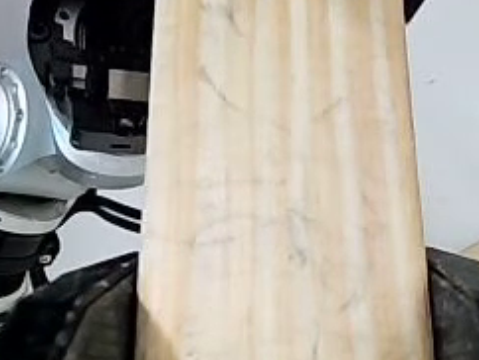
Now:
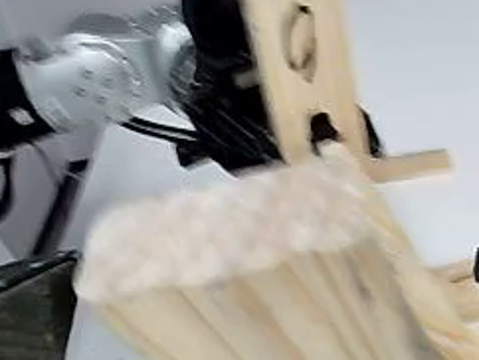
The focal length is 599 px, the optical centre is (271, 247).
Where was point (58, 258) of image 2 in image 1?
on the gripper
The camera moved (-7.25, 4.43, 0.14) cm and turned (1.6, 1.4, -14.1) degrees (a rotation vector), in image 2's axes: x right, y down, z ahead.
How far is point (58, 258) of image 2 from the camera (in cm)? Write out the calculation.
In image 1: it moves with the camera, so can't triangulate
Depth by eye ≈ 9.8 cm
